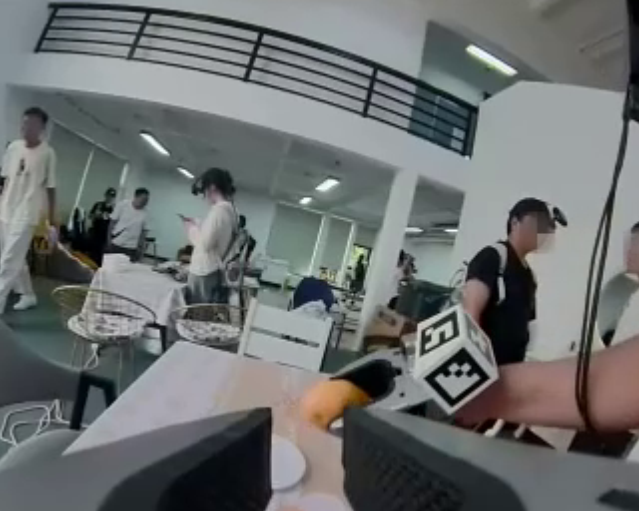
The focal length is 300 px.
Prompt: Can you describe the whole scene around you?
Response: You are at a table in a bright, white-walled hall with a black-railed balcony above. An arm with a black-and-white patterned cube near the hand reaches in from the right, next to an orange, rounded object. Behind the table are chairs, another table with a white cloth, and several people standing or walking.

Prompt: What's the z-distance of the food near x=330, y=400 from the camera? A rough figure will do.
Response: 33cm

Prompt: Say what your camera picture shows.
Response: It shows a table in a large white room, seen between two dark gripper jaws, with an arm reaching in from the right and several people in the background.

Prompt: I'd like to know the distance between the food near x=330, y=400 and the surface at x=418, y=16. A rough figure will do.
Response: 526cm

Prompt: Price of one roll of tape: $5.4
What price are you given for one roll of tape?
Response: $5.4

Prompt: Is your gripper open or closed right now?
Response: It's open

